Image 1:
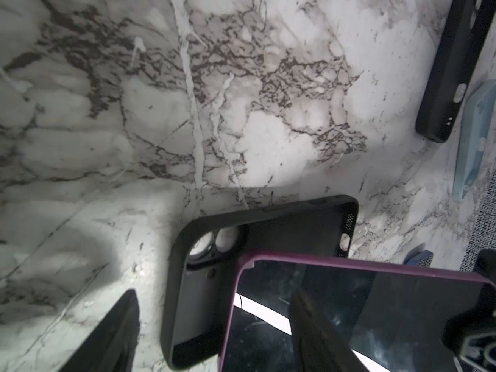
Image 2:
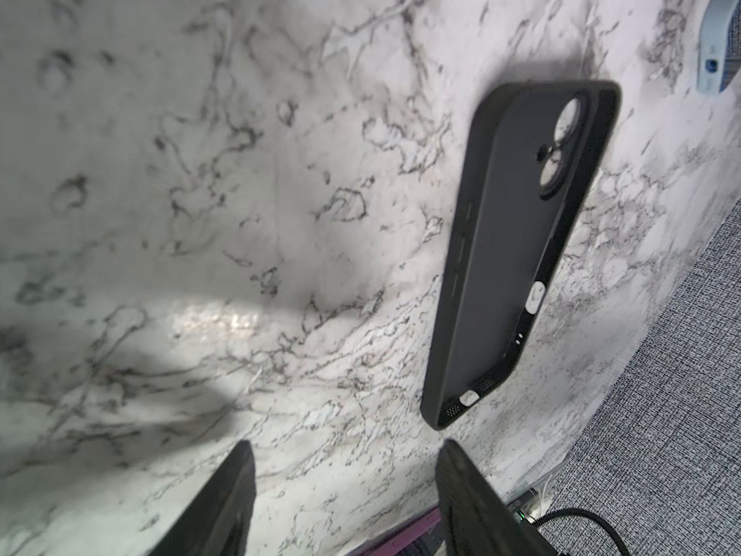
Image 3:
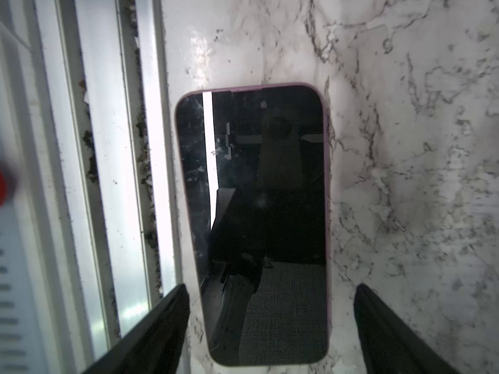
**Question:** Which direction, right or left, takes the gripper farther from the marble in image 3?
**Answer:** Left.

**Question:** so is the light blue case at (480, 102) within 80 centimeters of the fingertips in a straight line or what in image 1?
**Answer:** Yes.

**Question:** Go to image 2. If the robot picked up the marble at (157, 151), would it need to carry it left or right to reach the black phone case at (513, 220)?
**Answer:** Right.

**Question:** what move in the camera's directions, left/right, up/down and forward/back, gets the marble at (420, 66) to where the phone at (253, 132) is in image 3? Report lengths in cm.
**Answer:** Left: 8.1 centimeters, down: 3.1 centimeters, back: 0.5 centimeters.

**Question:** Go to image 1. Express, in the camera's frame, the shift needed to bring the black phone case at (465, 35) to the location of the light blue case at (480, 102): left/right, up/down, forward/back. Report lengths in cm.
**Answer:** Right: 7.7 centimeters, down: 4.9 centimeters, forward: 5.8 centimeters.

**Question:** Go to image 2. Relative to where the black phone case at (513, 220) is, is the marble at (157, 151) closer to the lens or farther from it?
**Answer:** Closer.

